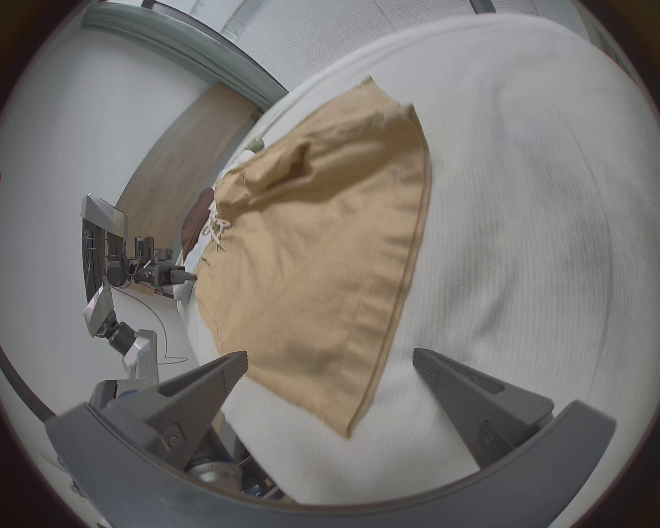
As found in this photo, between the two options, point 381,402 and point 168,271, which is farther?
point 168,271

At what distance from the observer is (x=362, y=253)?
0.376 feet

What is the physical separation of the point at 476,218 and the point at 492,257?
0.89 inches

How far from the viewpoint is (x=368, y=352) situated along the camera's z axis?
9.0cm

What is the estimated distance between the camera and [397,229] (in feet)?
0.344

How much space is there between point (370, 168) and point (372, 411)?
17.0cm

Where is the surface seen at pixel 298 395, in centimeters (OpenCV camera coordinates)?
(-2.1, 9.2, 10.7)

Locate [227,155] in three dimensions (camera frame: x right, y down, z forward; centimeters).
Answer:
(-70.5, -75.5, 100.8)

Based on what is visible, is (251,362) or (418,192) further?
(251,362)

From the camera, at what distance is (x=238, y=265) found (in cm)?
25.1

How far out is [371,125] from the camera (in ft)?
0.405

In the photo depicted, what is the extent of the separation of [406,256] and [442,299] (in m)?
0.030

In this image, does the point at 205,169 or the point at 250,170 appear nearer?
the point at 250,170

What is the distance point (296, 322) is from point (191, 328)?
14.88 inches

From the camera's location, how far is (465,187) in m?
0.082

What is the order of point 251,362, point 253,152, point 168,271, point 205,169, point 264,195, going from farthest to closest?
point 205,169
point 253,152
point 168,271
point 264,195
point 251,362

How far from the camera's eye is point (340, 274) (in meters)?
0.116

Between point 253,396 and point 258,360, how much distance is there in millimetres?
43

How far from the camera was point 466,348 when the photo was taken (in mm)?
63

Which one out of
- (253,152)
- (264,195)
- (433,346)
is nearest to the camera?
(433,346)

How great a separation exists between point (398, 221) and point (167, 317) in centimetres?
128.6

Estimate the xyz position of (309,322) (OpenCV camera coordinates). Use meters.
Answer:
(-0.013, 0.040, 0.119)

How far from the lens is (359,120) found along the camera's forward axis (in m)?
0.135
